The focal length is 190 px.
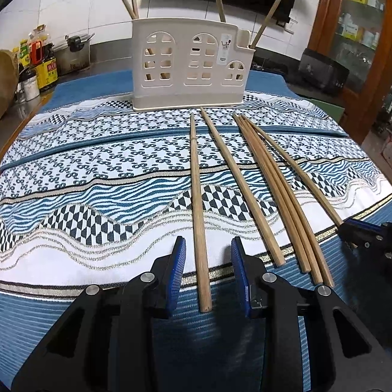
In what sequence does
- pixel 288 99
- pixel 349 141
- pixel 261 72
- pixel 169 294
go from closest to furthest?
pixel 169 294 < pixel 349 141 < pixel 288 99 < pixel 261 72

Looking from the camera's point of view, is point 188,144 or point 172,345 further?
point 188,144

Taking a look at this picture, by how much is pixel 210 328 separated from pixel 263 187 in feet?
0.443

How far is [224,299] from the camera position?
108 millimetres

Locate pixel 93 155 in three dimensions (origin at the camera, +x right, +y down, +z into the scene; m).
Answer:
(-0.117, -0.045, 0.184)

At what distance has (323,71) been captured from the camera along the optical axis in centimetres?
70.3

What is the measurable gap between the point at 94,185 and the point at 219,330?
6.22 inches

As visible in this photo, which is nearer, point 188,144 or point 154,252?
point 154,252

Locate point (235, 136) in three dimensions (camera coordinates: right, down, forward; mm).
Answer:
(50, -79, 231)

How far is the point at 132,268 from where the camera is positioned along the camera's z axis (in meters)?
0.116

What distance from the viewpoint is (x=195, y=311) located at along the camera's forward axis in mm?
102

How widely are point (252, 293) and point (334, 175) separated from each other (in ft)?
0.750

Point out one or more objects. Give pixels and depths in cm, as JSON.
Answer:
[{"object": "white holder", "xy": [190, 65], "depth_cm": 21.6}, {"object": "patterned cloth", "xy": [86, 187], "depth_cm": 15.5}]

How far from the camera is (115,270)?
0.372 feet

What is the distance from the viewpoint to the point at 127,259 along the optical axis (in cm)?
12.0

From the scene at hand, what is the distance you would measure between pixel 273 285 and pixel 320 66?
1222mm

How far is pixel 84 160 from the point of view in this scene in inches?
6.99

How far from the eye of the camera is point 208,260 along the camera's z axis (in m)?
0.125
